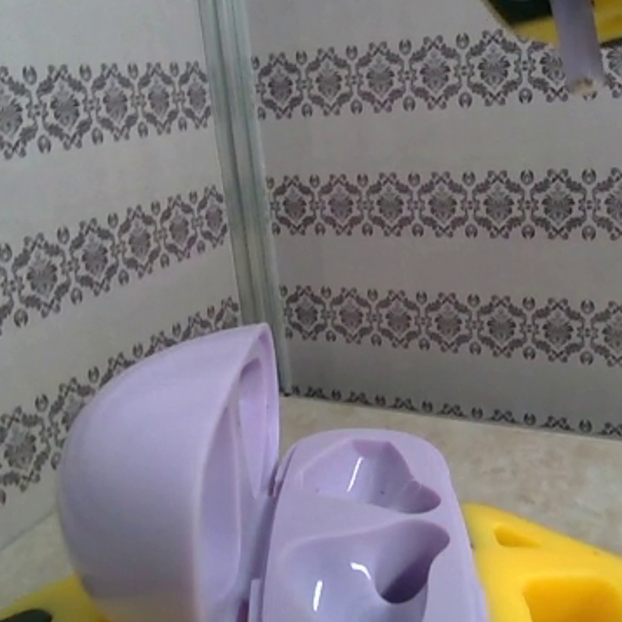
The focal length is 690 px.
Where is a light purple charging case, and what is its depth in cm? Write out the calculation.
Position in the image: (337, 551)
Edges: (60, 514), (460, 514)
Size in the image = 460 - 60 = 400 px
True size ~ 3.9 cm
Depth = focal length * true size / size in the image = 690 * 3.9 / 400 = 6.7 cm
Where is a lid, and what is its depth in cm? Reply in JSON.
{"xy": [171, 450], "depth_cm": 5.5}
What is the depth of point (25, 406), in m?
0.567
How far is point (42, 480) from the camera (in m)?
0.584
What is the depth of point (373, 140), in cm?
73.1
